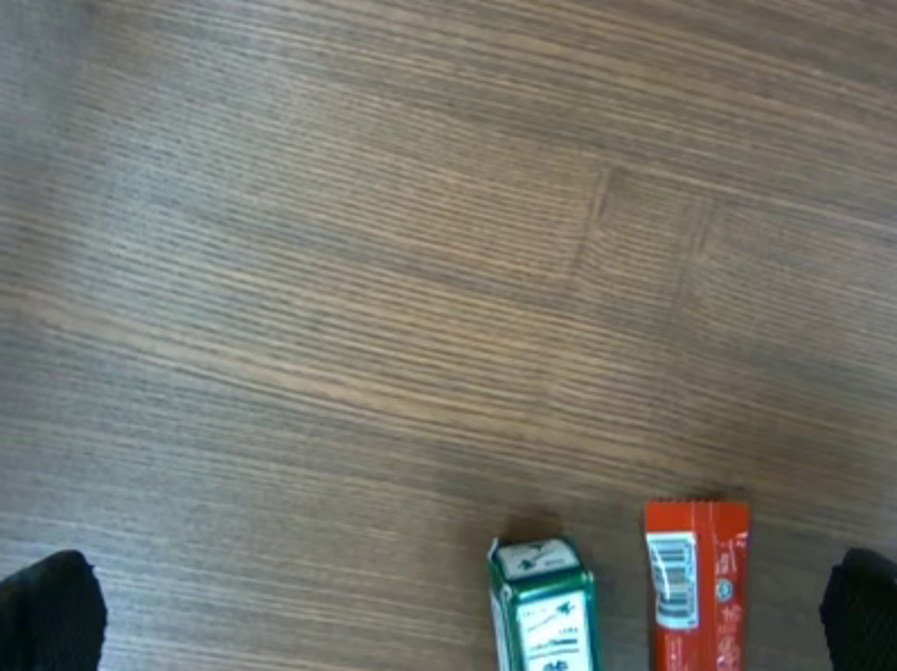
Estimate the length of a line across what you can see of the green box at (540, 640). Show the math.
Real size ~ 3.0 cm
Opposite edges: (499, 644), (595, 635)
Apparent size = sqrt((595 - 499)**2 + (644 - 635)**2) = 96 px
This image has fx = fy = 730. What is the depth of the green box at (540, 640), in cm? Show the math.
Distance from the camera = focal length * real size / apparent size = 730 * 3.0 / 96 = 22.8 cm
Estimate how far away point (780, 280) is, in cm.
24.8
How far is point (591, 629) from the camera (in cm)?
22.6
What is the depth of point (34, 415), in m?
0.23
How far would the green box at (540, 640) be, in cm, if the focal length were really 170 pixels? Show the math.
Distance from the camera = focal length * real size / apparent size = 170 * 3.0 / 96 = 5.3 cm
